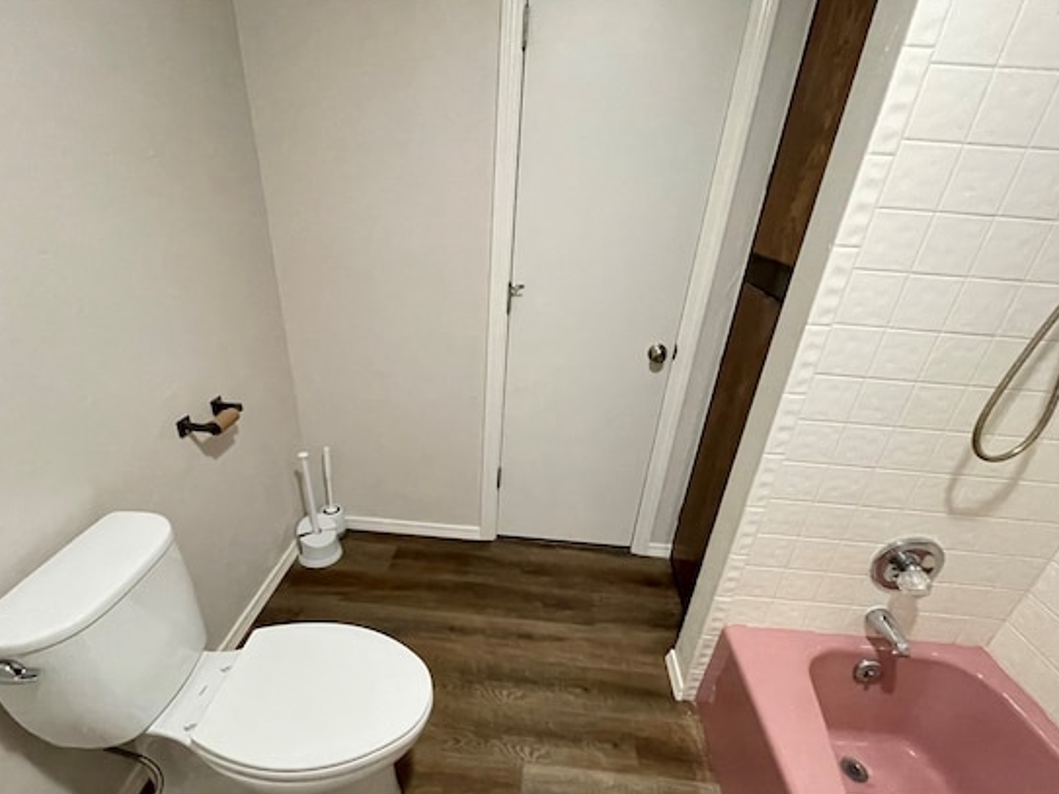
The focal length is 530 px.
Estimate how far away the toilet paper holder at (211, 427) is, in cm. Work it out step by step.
Edge pixels: (181, 438), (239, 402)
Physical size ≈ 17.9 cm
Apparent size = √((239 − 181)² + (438 − 402)²) = 68 px
Distance = focal length × physical size / apparent size = 530 × 17.9 / 68 = 139.5 cm
